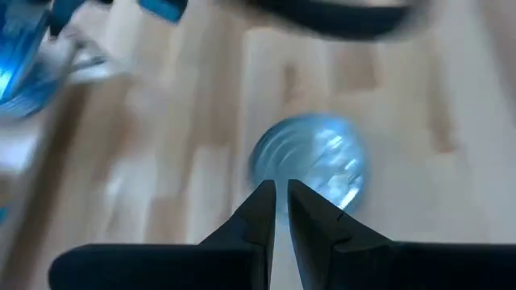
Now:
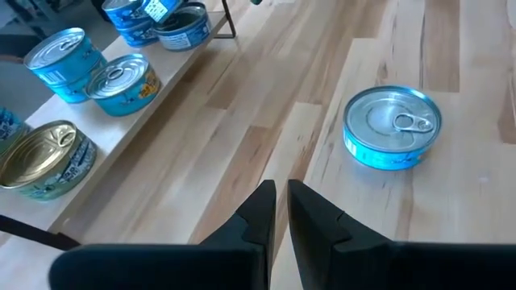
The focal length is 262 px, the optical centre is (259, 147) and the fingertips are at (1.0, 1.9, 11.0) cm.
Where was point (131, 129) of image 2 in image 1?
out of view
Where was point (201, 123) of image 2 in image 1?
[93, 210]
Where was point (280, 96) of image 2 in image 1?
[177, 144]
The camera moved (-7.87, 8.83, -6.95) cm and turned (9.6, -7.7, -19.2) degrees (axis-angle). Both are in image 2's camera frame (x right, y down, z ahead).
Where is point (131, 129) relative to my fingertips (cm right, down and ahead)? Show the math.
In image 1: out of view, so can't triangulate
Depth by eye ~ 30.9 cm
Right of the camera ~ -15.3 cm
Down from the camera ~ -2.2 cm
Offset = (right, down, depth) - fingertips = (-15.3, -2.2, 30.9) - (1.0, 1.9, 11.0) = (-16.3, -4.1, 19.9) cm
Is that point where the fingertips would close? no
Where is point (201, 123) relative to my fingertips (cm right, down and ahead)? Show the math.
In image 1: (93, 210)
Lens distortion: small
Without the rotation = (93, 210) rotated by (-9.6, 7.7, 19.2) degrees = (116, 200)
Parallax in x = 116 - 201 = -85 px
Pixels from centre = 116 - 259 = -143 px
Depth = (focal length * move right - pixels from centre * move ahead) / parallax = (262 * (-7.87) - (-143) * (-6.95)) / (-85) = (-2061.94 - 993.85) / (-85) = -3055.79 / (-85) = 36.0 cm
Right of the camera = (x - centre x) * depth / focal length = (201 - 259) * 36.0 / 262 = -8.0 cm
Down from the camera = (y - centre y) * depth / focal length = (123 - 147) * 36.0 / 262 = -3.3 cm
Offset = (right, down, depth) - fingertips = (-8.0, -3.3, 36.0) - (1.0, 1.9, 11.0) = (-9.0, -5.2, 25.0) cm
Is that point where the fingertips would close? no
